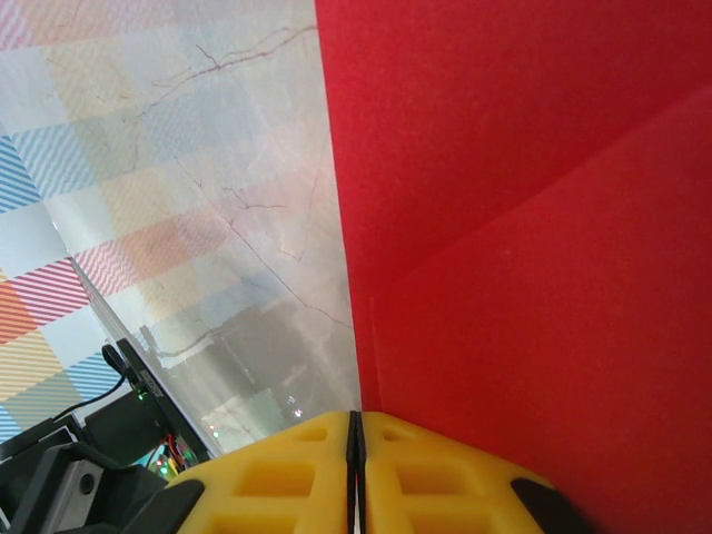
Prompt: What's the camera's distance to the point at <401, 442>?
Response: The point at <401, 442> sits about 7.4 cm away.

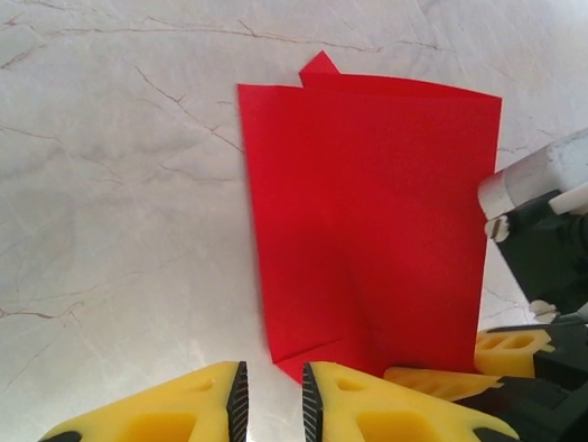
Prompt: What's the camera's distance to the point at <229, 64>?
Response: The point at <229, 64> sits about 15.1 cm away.

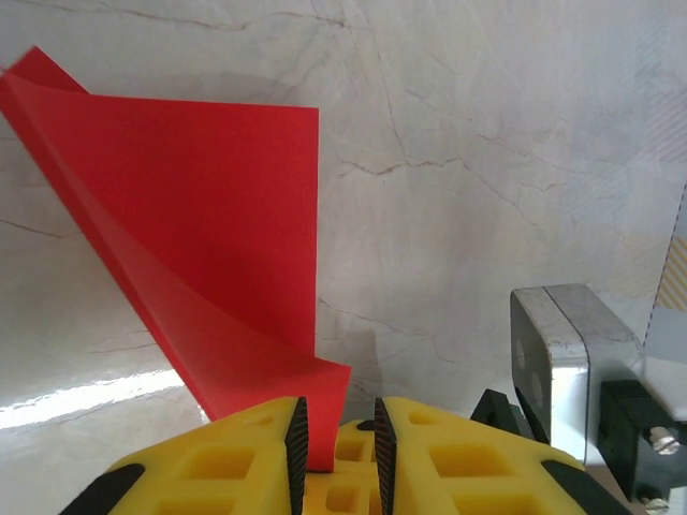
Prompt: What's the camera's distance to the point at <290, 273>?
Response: The point at <290, 273> sits about 14.0 cm away.

